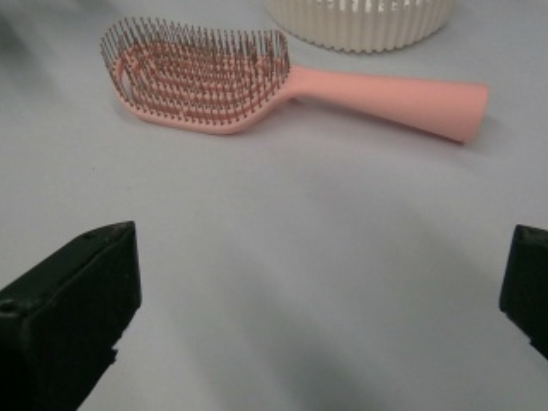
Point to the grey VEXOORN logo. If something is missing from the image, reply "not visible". not visible
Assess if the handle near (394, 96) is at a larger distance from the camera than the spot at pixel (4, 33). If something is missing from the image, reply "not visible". no
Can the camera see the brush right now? yes
